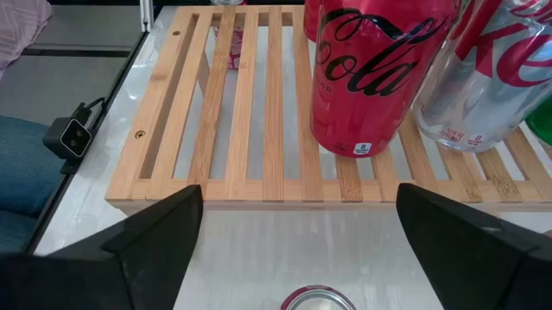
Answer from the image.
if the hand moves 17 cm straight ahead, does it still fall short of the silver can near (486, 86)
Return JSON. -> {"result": false}
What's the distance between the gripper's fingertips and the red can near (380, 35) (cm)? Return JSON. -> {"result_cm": 8.1}
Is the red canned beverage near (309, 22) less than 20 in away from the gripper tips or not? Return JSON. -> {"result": true}
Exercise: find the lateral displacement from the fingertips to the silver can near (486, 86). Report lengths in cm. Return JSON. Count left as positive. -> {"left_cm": -11.1}
